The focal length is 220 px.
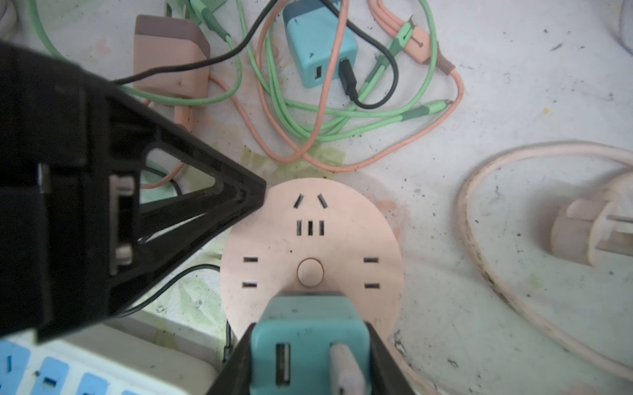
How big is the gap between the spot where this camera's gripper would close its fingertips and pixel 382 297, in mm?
46

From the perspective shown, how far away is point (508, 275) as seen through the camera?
0.472 ft

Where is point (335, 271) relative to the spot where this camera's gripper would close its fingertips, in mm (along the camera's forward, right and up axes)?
(26, 15, 19)

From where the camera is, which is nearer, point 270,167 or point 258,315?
point 258,315

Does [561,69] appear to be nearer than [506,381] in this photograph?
No

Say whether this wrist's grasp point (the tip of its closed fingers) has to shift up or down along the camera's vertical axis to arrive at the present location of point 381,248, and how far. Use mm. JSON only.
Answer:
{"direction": "up", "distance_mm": 30}

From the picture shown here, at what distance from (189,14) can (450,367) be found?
0.292 metres

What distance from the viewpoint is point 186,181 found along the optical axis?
16.1 cm

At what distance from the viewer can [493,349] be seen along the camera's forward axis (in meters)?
0.138

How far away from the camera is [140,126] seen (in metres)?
0.061

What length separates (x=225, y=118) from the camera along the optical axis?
16.7 centimetres

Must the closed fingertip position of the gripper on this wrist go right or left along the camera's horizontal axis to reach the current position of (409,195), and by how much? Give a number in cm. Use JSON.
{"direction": "right", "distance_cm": 7.0}

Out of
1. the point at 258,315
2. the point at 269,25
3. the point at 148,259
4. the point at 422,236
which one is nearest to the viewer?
the point at 148,259

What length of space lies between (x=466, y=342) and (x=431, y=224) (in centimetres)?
7.1

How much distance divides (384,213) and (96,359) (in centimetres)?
18.5

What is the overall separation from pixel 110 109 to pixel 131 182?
18 mm

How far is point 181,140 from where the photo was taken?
73 mm

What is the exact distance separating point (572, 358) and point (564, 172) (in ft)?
0.366

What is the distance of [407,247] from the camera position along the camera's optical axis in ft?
0.488

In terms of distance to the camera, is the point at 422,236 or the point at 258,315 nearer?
the point at 258,315

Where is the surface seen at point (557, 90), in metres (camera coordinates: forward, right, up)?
(0.160, 0.179, 0.081)

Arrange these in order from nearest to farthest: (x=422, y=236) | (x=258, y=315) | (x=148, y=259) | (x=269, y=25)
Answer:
1. (x=148, y=259)
2. (x=258, y=315)
3. (x=422, y=236)
4. (x=269, y=25)

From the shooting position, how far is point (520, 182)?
15.2 centimetres

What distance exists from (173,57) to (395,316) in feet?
0.649

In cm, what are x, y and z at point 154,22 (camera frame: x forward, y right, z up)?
(14.3, -10.0, 11.3)

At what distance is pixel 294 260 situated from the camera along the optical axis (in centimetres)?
12.2

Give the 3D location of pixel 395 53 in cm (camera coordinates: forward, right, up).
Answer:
(15.6, 6.0, 10.3)
